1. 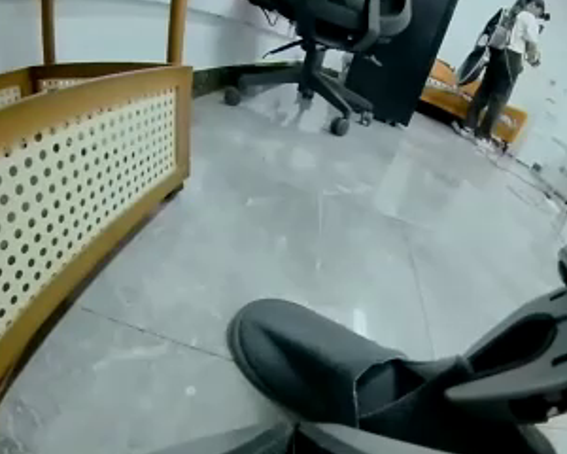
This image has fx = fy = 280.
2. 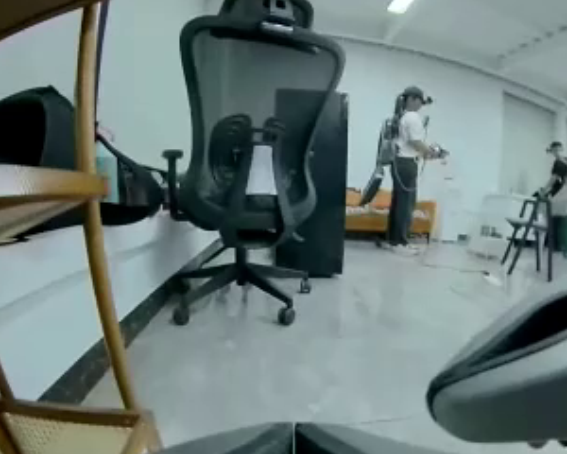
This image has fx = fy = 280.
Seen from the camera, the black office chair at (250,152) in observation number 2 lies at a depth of 0.94 metres.
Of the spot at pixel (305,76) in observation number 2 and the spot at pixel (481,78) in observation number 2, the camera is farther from the spot at pixel (481,78) in observation number 2.
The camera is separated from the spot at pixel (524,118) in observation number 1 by 2.66 metres.
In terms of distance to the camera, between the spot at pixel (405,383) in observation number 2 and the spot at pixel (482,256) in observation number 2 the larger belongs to the spot at pixel (482,256) in observation number 2.
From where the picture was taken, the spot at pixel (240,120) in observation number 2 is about 0.96 metres away.
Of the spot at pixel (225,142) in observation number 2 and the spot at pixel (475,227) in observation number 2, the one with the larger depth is the spot at pixel (475,227) in observation number 2.
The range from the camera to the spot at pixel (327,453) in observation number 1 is 0.07 metres.
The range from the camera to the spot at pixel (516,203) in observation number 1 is 1.12 metres.
